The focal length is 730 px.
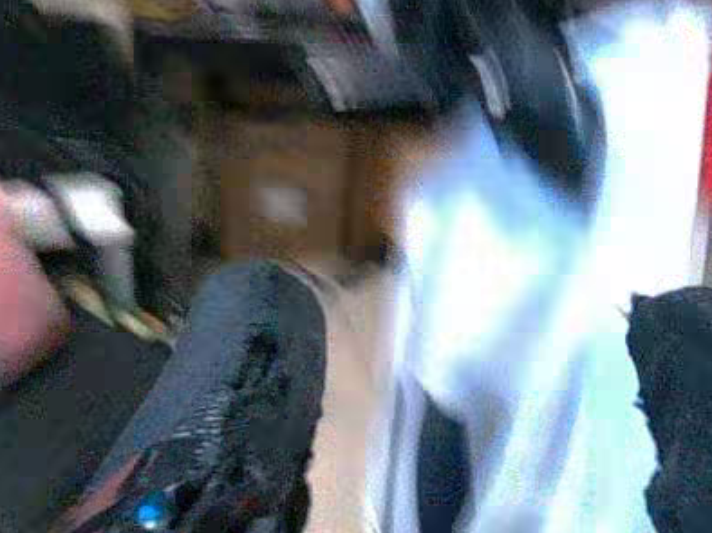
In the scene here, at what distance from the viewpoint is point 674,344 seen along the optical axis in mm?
88

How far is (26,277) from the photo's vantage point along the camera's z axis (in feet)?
3.092

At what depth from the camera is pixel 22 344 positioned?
95.0cm

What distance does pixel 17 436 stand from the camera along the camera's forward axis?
3.078ft

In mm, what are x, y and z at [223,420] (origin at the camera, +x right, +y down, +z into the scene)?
(-12, 14, 68)

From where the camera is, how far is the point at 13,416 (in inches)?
37.33

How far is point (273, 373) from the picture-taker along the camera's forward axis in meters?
0.076

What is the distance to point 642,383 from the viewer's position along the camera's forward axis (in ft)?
0.315

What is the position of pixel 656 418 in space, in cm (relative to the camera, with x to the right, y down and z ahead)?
(3.8, 1.9, 9.1)

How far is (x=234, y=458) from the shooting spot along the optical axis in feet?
0.217

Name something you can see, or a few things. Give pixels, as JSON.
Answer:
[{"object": "shirt", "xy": [568, 282]}]
